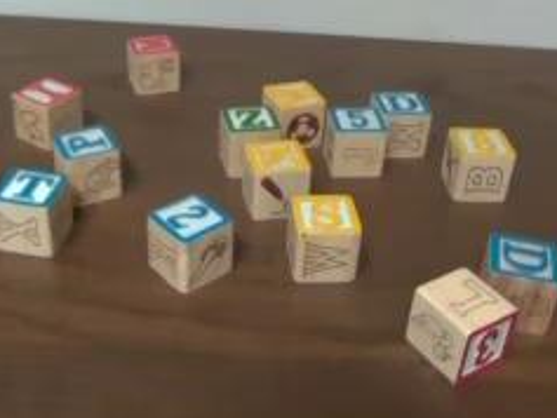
[request] To push the yellow-faced cube located at (480,149) aside, should the gripper travel along the left or right part of the frame? Format: JSON
[reply] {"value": "right"}
[request] Swinging the camera right or left would put the wooden cube located at (459,332) closer to the centre of view. Which is it? Format: JSON
[reply] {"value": "right"}
